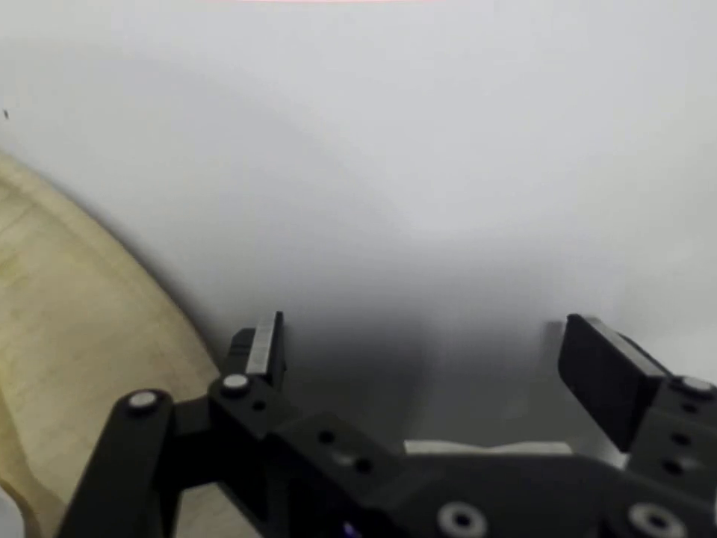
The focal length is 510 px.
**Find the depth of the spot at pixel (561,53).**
14.8 cm.

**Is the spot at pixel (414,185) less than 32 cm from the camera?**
Yes.

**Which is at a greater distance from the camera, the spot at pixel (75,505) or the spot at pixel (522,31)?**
The spot at pixel (522,31).

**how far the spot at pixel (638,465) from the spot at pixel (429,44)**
11.6 cm.

